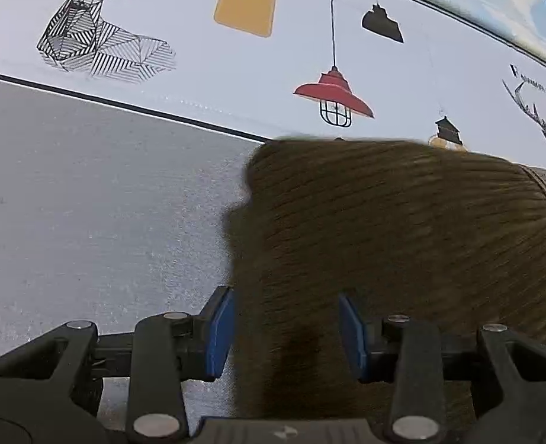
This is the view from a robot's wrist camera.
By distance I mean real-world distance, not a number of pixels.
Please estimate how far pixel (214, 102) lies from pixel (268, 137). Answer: 2.1in
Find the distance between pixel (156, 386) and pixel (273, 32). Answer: 16.0in
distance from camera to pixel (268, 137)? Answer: 14.0in
